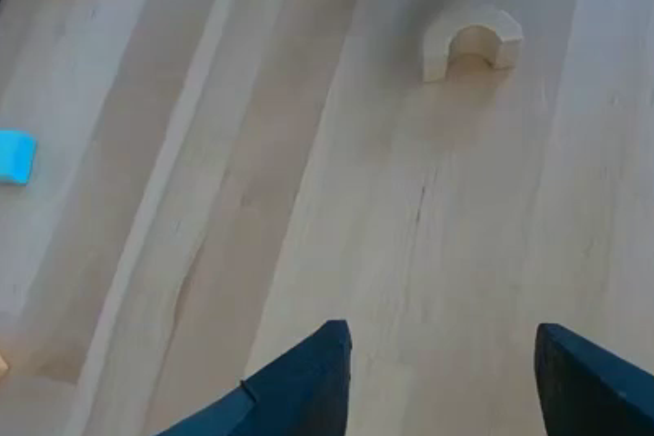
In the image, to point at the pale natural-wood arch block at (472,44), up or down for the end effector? up
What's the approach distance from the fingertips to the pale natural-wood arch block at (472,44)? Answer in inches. about 10.2 inches
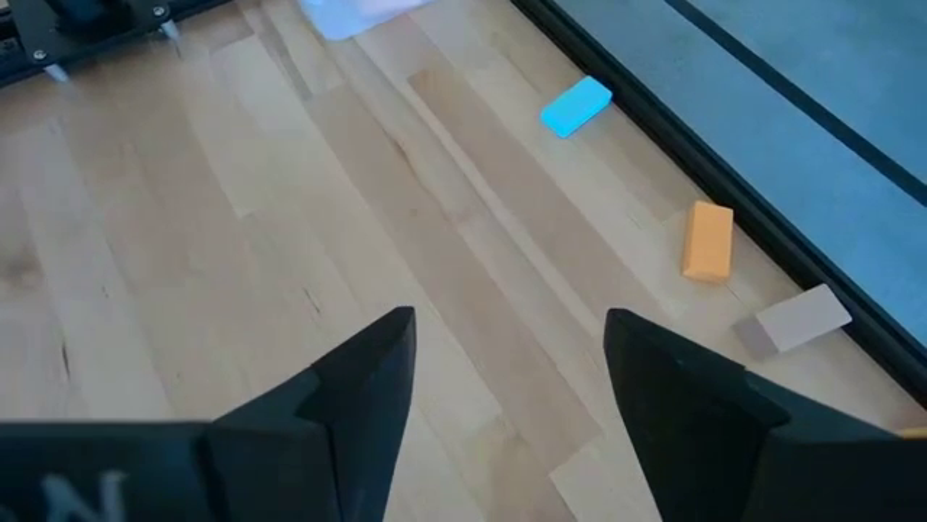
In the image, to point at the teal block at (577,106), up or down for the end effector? up
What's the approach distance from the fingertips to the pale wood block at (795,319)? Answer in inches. about 7.4 inches
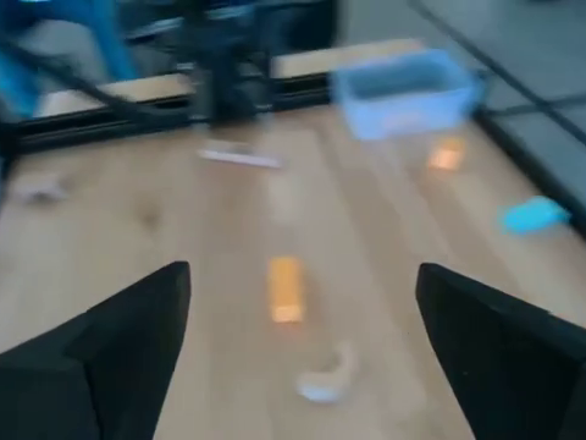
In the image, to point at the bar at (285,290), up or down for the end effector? down
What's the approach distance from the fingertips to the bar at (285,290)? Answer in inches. about 10.2 inches
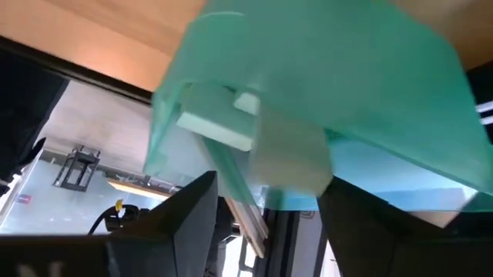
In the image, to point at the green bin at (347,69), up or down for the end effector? up
